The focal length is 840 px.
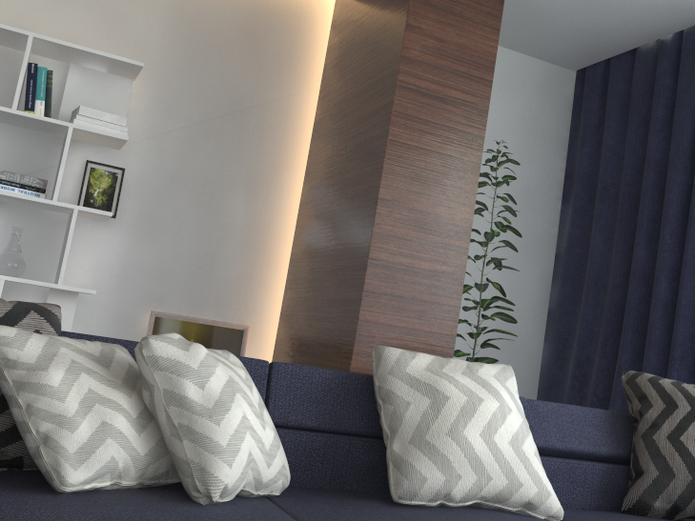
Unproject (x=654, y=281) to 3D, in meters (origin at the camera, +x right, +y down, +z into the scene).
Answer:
(1.52, 0.10, 4.10)

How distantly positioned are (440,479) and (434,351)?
1447 millimetres

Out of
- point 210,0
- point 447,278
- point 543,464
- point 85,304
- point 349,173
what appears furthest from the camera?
point 210,0

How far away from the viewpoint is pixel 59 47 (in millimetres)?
3867

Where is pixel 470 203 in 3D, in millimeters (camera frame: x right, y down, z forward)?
(530, -247, 3596)

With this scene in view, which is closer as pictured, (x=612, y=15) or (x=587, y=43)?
(x=612, y=15)

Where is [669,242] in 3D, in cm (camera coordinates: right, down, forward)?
(159, -9, 407)

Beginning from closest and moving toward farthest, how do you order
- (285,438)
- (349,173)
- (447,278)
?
(285,438)
(447,278)
(349,173)

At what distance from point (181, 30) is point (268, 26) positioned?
1.53 feet

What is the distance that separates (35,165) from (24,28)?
0.66 metres

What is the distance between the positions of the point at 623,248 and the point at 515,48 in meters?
1.37

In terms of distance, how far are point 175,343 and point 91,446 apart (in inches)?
11.7

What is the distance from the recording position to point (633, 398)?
2.72 m

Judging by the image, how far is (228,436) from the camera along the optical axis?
1.82 m

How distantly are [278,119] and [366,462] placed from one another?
260cm

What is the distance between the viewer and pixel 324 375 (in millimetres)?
2314

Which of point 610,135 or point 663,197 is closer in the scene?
point 663,197

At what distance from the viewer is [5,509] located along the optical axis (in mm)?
1460

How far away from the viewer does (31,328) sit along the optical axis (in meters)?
1.94

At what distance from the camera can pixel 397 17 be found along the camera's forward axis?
3617 mm

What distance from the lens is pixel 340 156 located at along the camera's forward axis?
3.95 m

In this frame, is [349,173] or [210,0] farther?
[210,0]

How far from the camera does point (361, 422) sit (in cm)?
232
